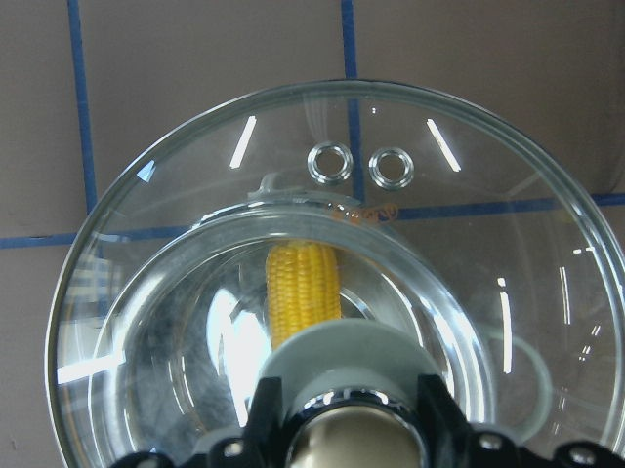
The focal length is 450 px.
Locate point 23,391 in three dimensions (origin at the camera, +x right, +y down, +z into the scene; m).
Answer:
(-0.279, 0.152, 0.424)

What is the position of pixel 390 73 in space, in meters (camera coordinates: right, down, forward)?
(0.061, -0.134, 0.383)

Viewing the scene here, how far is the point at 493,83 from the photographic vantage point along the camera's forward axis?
0.38 m

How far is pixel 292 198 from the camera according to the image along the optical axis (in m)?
0.23

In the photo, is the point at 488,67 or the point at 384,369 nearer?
the point at 384,369

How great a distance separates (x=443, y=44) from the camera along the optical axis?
1.239 feet

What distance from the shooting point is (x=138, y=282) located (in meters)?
0.20

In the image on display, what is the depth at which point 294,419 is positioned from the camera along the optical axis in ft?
0.43

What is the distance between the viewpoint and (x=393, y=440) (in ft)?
0.40

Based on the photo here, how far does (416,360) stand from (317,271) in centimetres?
15.5

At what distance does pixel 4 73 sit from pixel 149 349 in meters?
0.35

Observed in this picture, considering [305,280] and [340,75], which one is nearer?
[305,280]

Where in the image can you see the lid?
(342, 128)

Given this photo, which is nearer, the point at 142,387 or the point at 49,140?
the point at 142,387

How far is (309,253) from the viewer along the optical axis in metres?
0.29

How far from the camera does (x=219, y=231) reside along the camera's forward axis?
0.22 metres

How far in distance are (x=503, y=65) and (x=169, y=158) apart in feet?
1.01

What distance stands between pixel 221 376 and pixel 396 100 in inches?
6.99

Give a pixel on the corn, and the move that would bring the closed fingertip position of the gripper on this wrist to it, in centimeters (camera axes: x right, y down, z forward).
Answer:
(304, 283), offset (-2.0, -2.6, 13.2)
